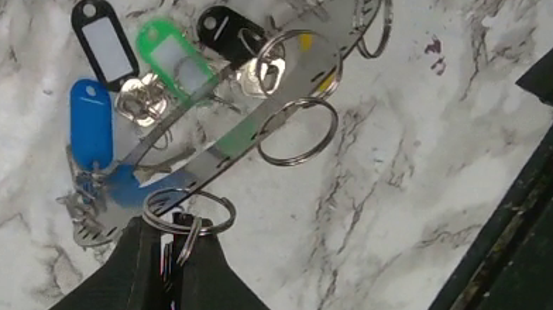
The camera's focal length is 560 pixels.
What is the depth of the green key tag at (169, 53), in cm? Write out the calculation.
True size ≈ 4.2 cm
Opposite edges: (145, 24), (198, 88)
Apparent size = √((198 − 145)² + (88 − 24)²) = 83 px
Distance from the camera = focal length × true size ÷ apparent size = 560 × 4.2 ÷ 83 = 28.3 cm
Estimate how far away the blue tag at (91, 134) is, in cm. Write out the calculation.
True size ≈ 4.6 cm
Opposite edges: (90, 79), (93, 169)
Apparent size = √((93 − 90)² + (169 − 79)²) = 90 px
Distance from the camera = focal length × true size ÷ apparent size = 560 × 4.6 ÷ 90 = 28.6 cm
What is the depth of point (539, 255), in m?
0.349
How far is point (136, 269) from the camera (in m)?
0.103
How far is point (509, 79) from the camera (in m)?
0.313
